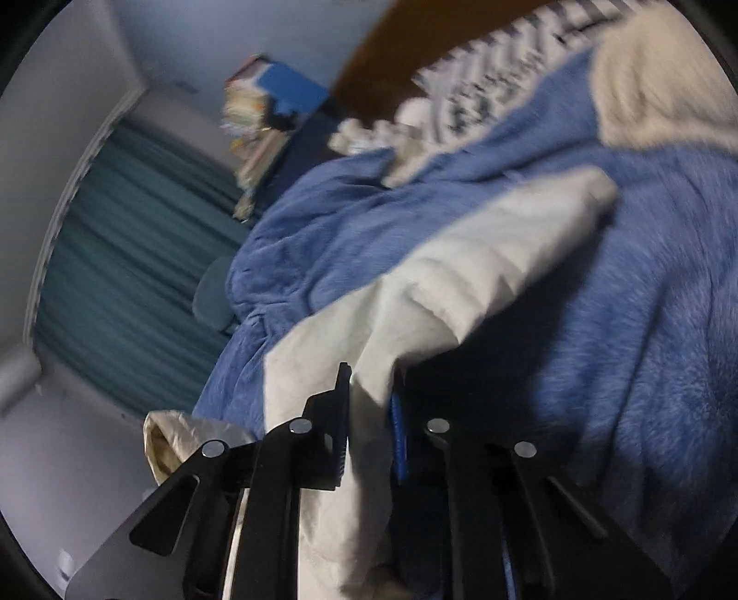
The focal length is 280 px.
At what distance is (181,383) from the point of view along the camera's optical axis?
194.4 cm

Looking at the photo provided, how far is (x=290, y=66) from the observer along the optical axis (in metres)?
0.877

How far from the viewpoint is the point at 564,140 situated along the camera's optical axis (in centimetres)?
20.7

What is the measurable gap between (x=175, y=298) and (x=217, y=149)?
48.53 inches

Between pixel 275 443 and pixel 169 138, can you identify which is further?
pixel 169 138

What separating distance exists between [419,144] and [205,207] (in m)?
1.892

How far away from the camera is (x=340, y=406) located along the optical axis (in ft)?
0.296

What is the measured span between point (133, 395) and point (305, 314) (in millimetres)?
2415

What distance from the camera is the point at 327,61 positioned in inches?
30.85

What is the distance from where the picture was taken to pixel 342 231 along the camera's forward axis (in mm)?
466

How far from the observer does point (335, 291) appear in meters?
0.386

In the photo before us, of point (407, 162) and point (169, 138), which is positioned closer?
point (407, 162)

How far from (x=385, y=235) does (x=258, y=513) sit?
331 millimetres

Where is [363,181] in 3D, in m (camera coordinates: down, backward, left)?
(-0.256, -0.560, 0.013)

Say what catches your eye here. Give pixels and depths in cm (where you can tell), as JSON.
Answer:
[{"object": "wooden headboard", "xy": [392, 55]}, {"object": "blanket", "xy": [622, 323]}, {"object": "cream cushion", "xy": [659, 78]}, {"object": "striped pillow", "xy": [498, 78], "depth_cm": 36.2}]

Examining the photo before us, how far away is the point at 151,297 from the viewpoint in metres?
1.757

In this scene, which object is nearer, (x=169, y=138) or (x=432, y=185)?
(x=432, y=185)

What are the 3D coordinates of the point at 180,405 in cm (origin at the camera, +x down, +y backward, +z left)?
(88.5, -195.1, 164.1)
